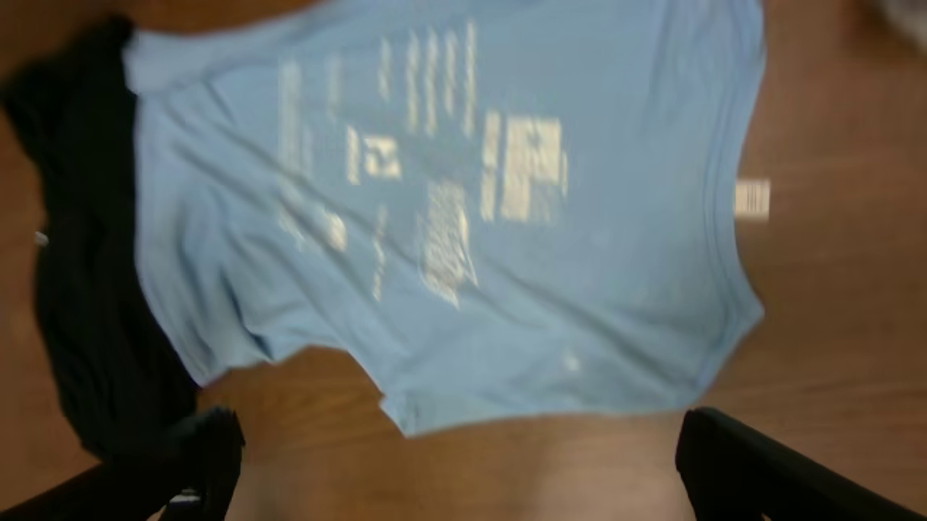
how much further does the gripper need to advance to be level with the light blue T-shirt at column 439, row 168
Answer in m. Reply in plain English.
0.384 metres or so.
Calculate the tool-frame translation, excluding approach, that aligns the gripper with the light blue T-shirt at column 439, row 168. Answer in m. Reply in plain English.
Shift 0.022 metres left and 0.040 metres down.
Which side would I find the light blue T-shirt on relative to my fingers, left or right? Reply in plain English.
Left, that's it.
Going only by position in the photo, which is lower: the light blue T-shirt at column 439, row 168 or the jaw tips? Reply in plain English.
The jaw tips are lower in the photo.
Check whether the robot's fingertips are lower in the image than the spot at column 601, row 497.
No.
